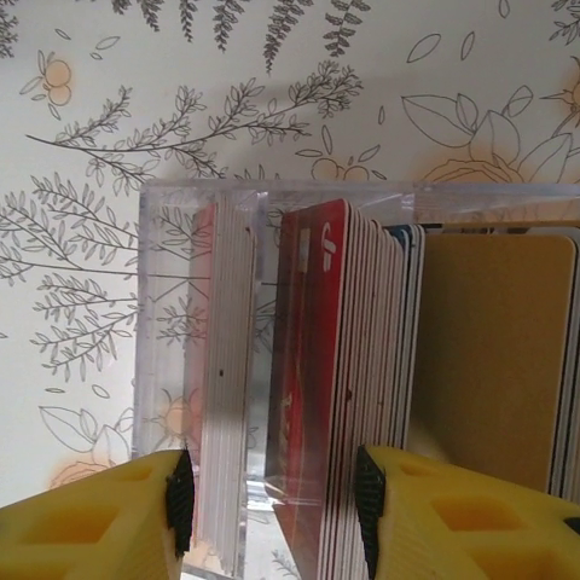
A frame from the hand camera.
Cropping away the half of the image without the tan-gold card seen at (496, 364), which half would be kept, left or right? Right.
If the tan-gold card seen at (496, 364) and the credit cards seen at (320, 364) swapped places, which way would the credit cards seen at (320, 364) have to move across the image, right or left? Right.
